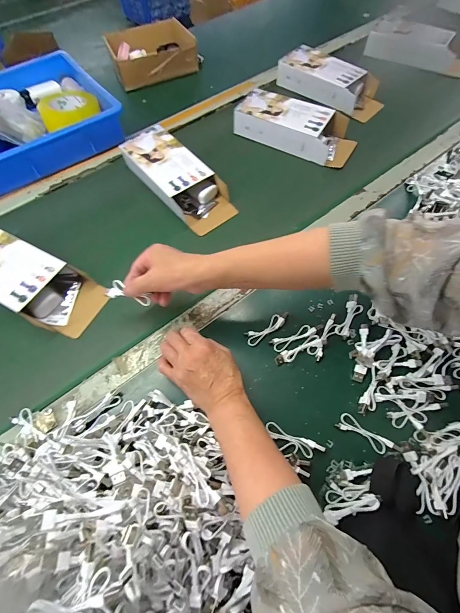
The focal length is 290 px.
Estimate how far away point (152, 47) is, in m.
0.75
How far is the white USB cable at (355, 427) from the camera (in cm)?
36.8
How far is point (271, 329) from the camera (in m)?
0.42
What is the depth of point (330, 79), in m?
0.67
